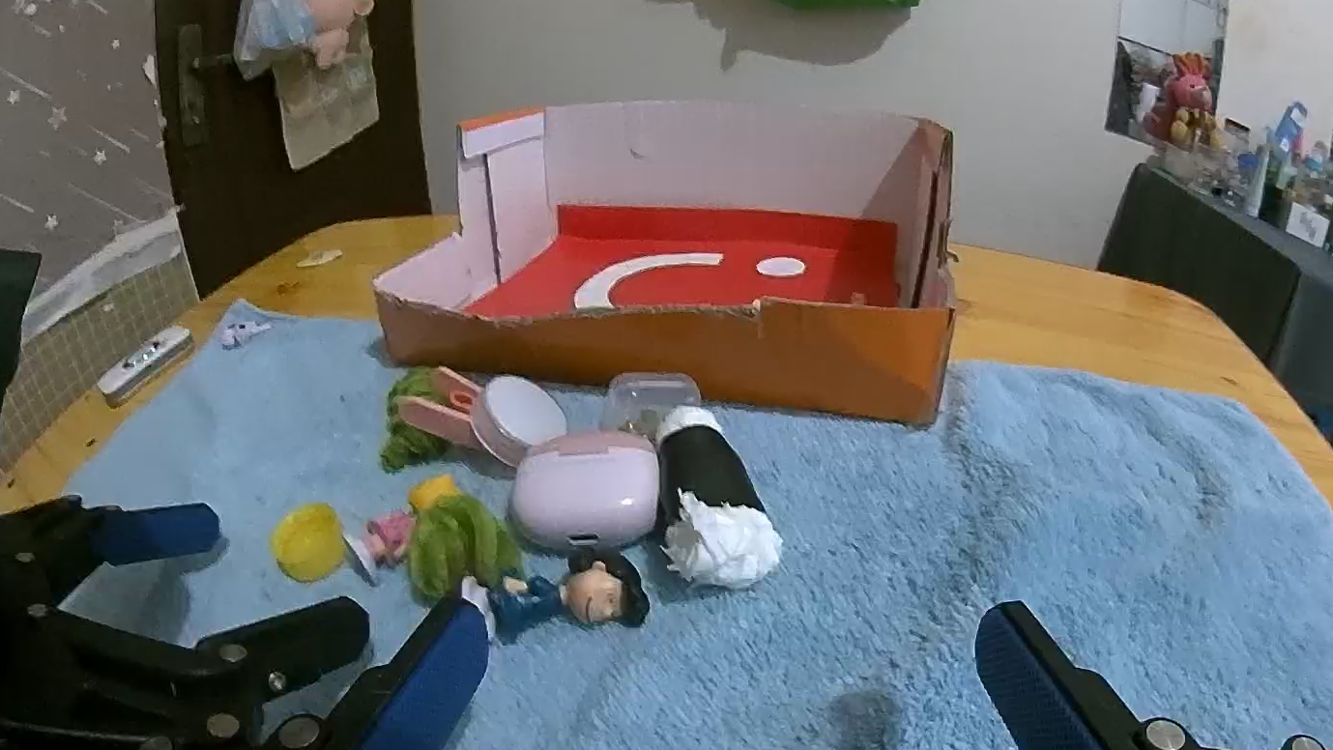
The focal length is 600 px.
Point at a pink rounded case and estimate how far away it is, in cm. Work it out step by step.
Location: (585, 487)
Edge pixels: (512, 490), (657, 490)
Apparent size = 657 - 512 = 145 px
Physical size ~ 4.7 cm
Depth = focal length * physical size / apparent size = 600 * 4.7 / 145 = 19.4 cm
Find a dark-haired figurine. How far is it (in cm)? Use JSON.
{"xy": [600, 588], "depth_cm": 15.9}
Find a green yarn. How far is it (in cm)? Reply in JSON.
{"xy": [455, 540], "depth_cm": 16.4}
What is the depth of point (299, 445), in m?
0.232
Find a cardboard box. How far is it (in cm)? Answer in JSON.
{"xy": [536, 169], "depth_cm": 39.9}
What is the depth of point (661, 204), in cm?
41.4
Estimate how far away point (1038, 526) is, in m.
0.189
